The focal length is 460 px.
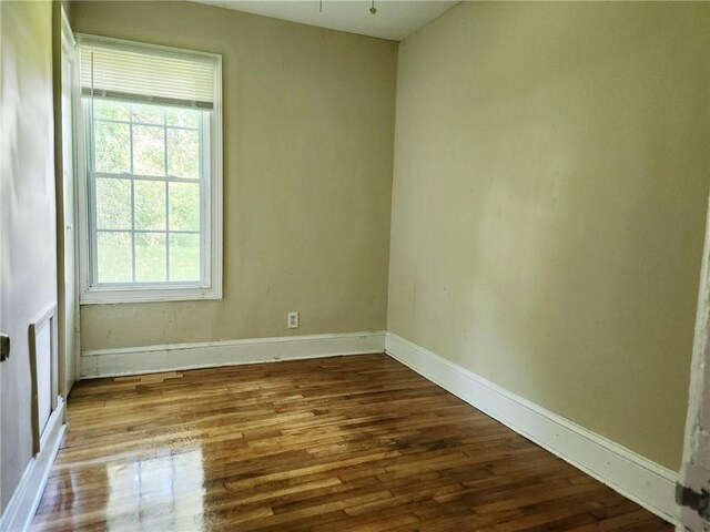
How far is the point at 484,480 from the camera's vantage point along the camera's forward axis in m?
2.07

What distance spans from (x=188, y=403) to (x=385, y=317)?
5.97ft

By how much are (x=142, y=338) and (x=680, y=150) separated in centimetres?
333

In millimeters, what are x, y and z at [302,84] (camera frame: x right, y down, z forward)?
(-409, -1408, 3561)

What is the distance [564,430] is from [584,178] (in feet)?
4.08

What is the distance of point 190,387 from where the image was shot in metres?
3.07

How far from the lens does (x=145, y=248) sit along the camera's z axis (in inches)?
129

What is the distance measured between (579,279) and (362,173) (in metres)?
2.07

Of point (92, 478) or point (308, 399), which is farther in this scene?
point (308, 399)

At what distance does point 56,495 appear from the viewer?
6.05 feet

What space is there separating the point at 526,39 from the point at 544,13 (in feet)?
0.49

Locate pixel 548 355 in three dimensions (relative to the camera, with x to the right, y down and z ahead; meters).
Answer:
(1.01, 0.47, 2.40)

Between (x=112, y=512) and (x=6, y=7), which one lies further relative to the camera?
(x=112, y=512)

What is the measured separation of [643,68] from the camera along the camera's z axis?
192 centimetres

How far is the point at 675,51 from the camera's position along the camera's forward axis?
1.80m

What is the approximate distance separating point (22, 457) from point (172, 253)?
1874mm

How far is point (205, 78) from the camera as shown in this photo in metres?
3.30

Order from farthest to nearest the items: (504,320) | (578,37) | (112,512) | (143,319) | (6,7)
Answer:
(143,319)
(504,320)
(578,37)
(112,512)
(6,7)

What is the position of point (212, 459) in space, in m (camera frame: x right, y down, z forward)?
(-0.67, 0.91, 2.17)

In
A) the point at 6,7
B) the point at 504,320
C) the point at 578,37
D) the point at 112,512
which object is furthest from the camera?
the point at 504,320

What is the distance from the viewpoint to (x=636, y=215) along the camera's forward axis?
1.95 meters

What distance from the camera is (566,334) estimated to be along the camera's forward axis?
2293mm

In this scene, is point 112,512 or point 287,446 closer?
point 112,512
